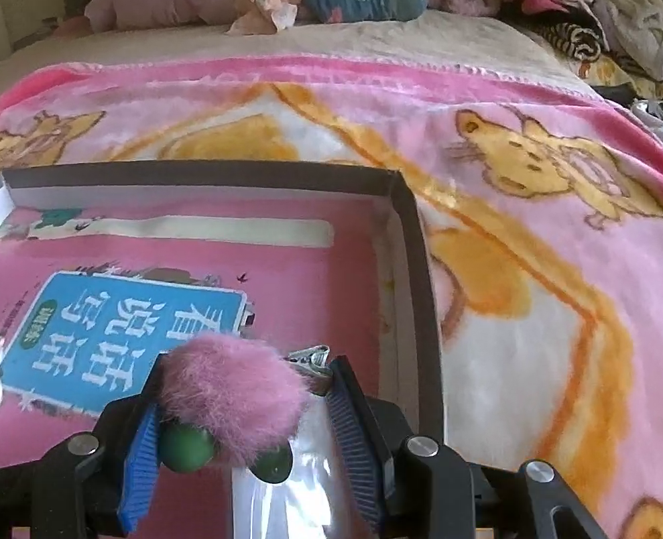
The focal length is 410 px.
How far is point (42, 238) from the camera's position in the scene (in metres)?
0.234

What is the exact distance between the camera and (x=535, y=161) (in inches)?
12.96

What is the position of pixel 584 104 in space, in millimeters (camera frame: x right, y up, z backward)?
(360, 217, -455)

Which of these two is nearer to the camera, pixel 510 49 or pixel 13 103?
pixel 13 103

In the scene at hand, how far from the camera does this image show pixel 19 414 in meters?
0.138

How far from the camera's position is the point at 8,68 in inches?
34.55

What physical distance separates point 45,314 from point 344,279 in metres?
0.165

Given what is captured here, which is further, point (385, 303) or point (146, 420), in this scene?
point (385, 303)

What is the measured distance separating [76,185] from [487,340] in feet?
0.928

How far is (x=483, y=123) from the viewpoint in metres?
0.382

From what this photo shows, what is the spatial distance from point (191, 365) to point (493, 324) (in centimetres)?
15.5

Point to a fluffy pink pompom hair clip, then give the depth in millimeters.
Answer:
(236, 394), 92 millimeters

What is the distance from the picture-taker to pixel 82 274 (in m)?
0.205

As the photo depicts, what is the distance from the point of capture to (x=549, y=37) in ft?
3.511

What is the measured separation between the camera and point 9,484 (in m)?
0.053

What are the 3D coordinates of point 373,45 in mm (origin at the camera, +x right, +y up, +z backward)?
(96, 418, -695)

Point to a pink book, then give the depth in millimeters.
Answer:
(136,340), 176 millimeters

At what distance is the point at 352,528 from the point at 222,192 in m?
0.205

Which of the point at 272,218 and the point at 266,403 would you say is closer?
the point at 266,403

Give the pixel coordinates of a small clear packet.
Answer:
(283, 515)
